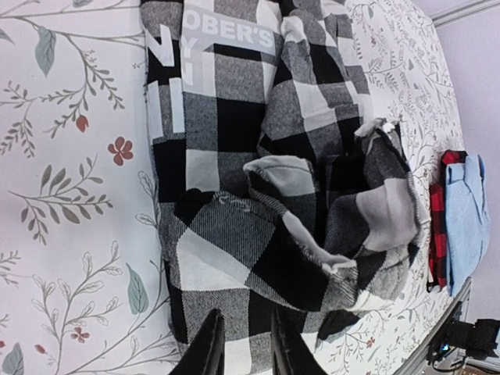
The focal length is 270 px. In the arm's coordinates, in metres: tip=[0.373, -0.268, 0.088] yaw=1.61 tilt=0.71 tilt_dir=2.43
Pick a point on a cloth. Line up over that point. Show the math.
Cloth: pixel (467, 216)
Going straight down, the gripper lands at: (202, 284)
Error right in the image ≈ 0.441 m
Error up in the image ≈ 0.011 m
Image right, in the arm's axes = (cos(yaw), sin(yaw)) = (cos(1.61), sin(1.61)) = (-0.039, 0.999)
Image up, in the arm's axes = (-sin(yaw), cos(yaw)) = (-0.999, -0.039)
Move = error right × image right + error up × image up = 0.441 × (-0.039, 0.999) + 0.011 × (-0.999, -0.039) = (-0.028, 0.440) m
Target = tip + move = (0.373, -0.268) + (-0.028, 0.440) = (0.345, 0.172) m
Length of the move = √((-0.028)² + 0.440²) = 0.441 m
Lined up to begin with (within 0.02 m)? 0.441 ≥ 0.02, so no
